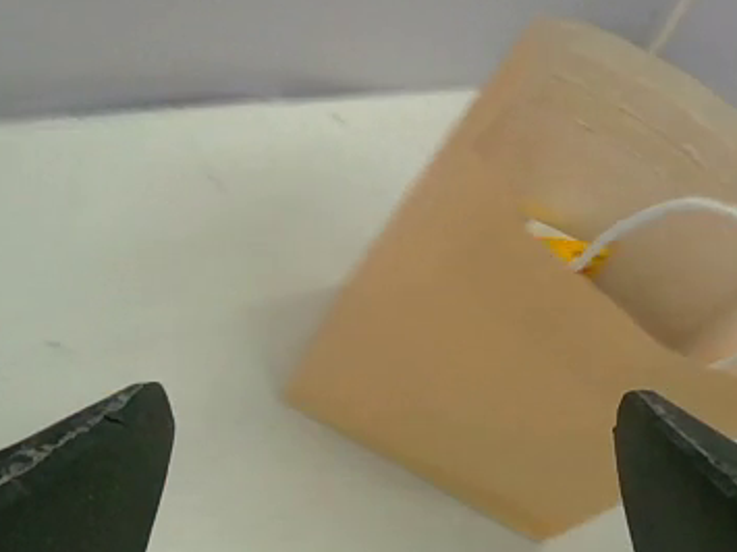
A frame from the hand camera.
Q1. does the camera sit more than 190 mm from pixel x=439, y=384
A1. yes

Q2. camera to pixel x=538, y=374 distance pls
A2. 410 mm

Q3. Between pixel x=169, y=237 and pixel x=393, y=546, what's the distance?
A3. 257 mm

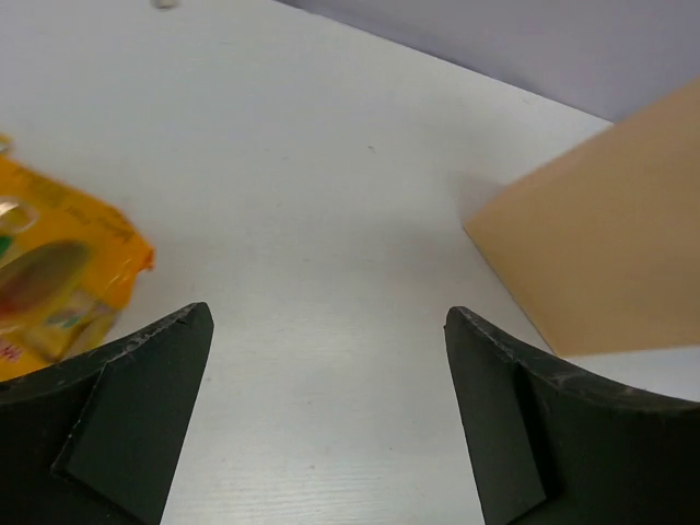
Q4. does the camera sit more than 1000 mm from pixel x=311, y=118
A4. no

Q5. camera to pixel x=182, y=189 distance pls
A5. 402 mm

Q6. Between pixel x=420, y=330 and pixel x=182, y=189, what's the distance?
A6. 283 mm

